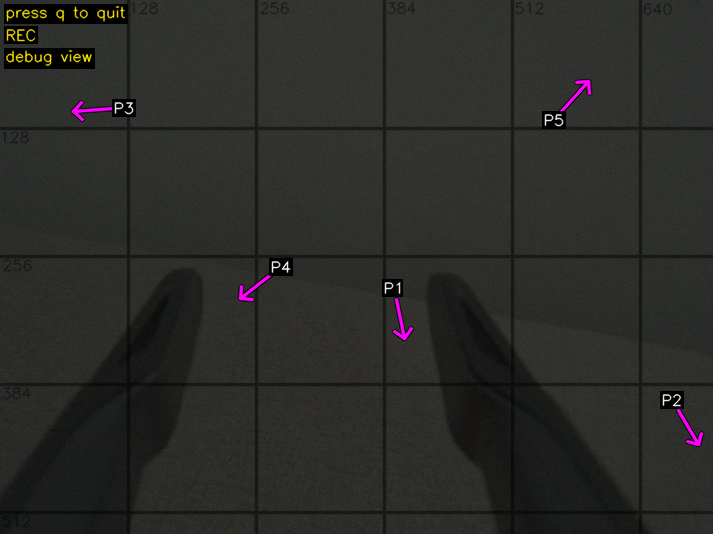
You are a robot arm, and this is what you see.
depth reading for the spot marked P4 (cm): 42
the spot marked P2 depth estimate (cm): 37
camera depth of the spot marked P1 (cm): 42
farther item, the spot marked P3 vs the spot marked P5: spot marked P3
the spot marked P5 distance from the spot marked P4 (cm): 37
